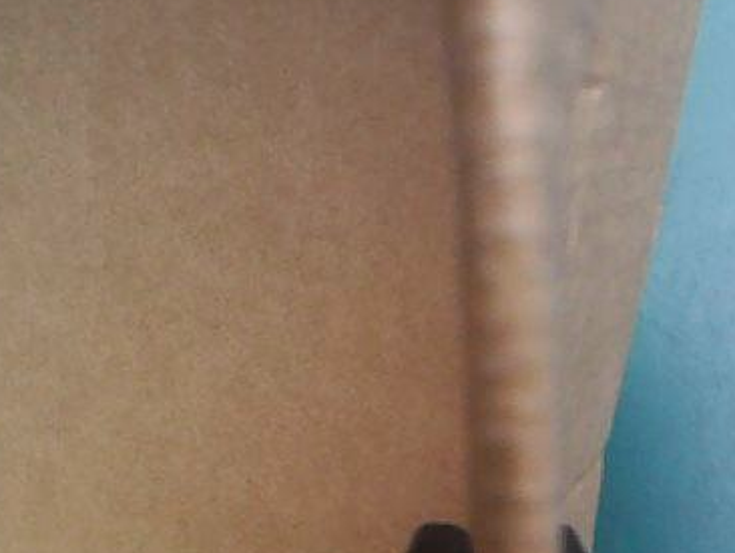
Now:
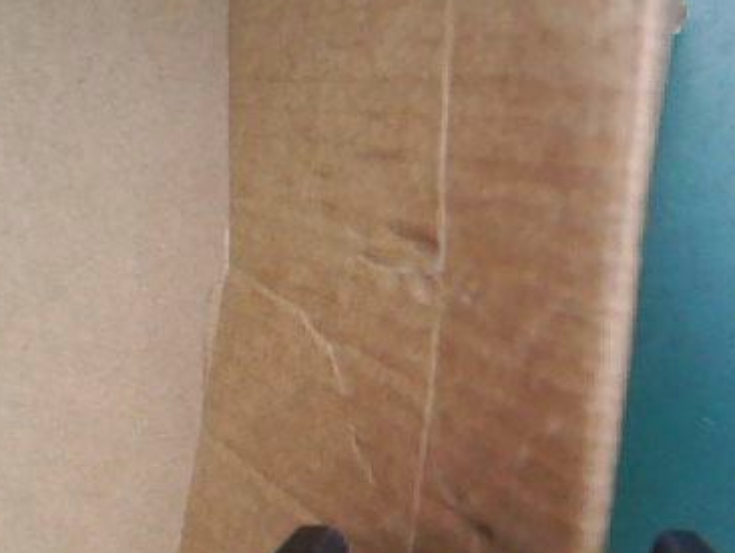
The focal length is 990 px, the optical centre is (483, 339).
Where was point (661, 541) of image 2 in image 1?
on the gripper
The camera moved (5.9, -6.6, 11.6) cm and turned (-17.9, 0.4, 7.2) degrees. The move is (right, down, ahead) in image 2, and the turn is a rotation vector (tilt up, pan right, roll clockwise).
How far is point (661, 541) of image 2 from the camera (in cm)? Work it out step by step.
Match in image 1: it moves with the camera, so can't triangulate
Depth by eye: about 11.5 cm
